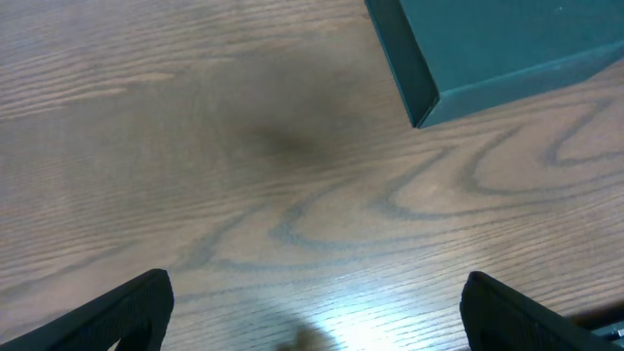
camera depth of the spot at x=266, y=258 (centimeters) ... 33.2
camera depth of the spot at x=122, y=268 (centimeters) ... 33.3
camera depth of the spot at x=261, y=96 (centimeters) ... 37.0
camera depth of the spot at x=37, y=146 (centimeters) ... 36.4
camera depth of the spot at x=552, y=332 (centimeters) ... 6.1
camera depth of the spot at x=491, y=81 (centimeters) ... 27.5
